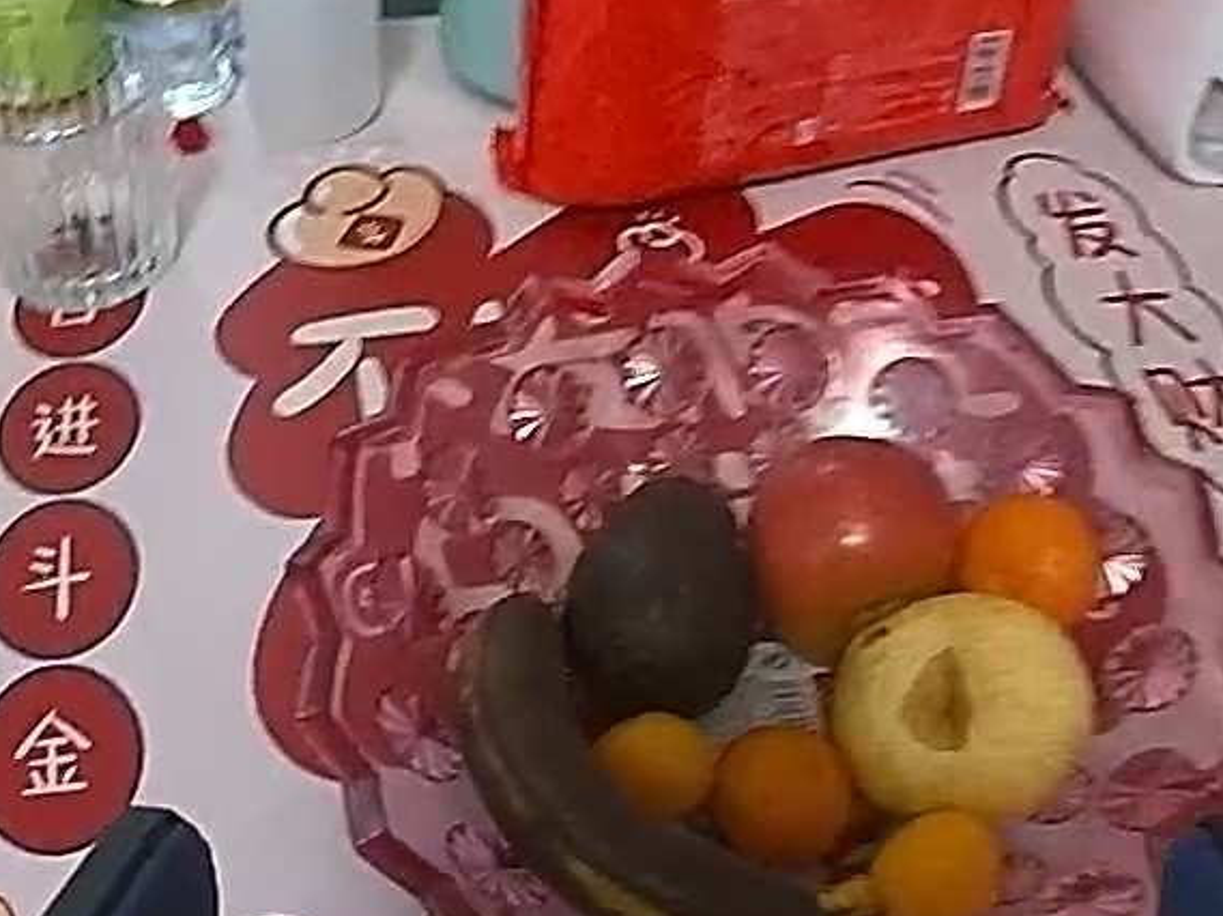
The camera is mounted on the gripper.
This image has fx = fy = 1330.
To grab the dark avocado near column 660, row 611 from the side while staying clear of the red apple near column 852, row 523, approach from its right or left side, camera's view?
a. left
b. right
=> a. left
Trimming a strip off just one side edge, which side, right or left, would you crop to cut out the red apple but keep the dark avocado?
a. right
b. left
=> a. right
